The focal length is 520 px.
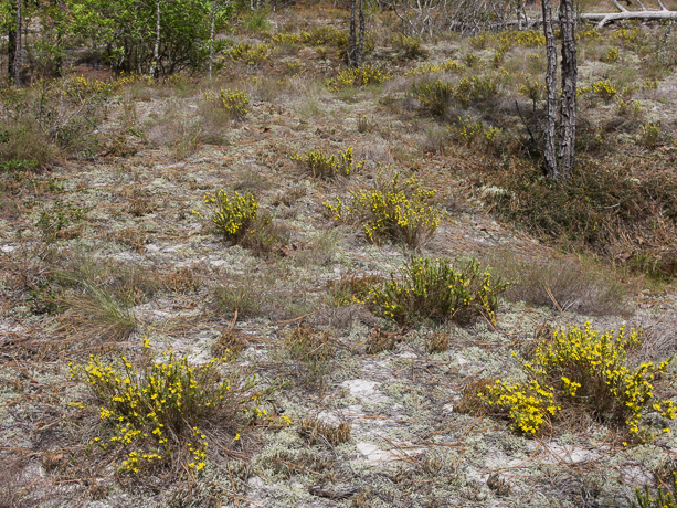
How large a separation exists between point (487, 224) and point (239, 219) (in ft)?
10.3

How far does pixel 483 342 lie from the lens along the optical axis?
384cm

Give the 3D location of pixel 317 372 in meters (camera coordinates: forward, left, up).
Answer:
(3.35, 0.13, -0.77)

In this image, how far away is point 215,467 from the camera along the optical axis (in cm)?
264

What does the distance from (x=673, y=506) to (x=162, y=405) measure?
94.4 inches

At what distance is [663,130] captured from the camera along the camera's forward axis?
818cm

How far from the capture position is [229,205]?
5.21 m

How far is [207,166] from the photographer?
286 inches

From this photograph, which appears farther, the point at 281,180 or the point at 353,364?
the point at 281,180

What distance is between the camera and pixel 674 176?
7.00 metres

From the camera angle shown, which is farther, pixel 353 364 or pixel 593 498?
pixel 353 364

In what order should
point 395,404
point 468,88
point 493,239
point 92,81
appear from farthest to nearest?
1. point 92,81
2. point 468,88
3. point 493,239
4. point 395,404

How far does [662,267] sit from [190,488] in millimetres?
5422

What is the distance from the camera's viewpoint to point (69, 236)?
4963 mm

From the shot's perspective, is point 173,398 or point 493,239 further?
point 493,239

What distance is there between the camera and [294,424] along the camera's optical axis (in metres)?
2.94

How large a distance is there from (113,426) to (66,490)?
406 mm

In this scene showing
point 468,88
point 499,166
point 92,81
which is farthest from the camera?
point 92,81

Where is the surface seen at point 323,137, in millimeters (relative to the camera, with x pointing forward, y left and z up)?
(8505, 253, 1921)

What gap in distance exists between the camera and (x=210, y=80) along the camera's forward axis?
11.6 metres

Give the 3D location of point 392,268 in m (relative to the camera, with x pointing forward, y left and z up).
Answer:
(5.03, -0.53, -0.14)

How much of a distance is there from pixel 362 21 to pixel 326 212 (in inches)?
330

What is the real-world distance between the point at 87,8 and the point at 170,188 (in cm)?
926
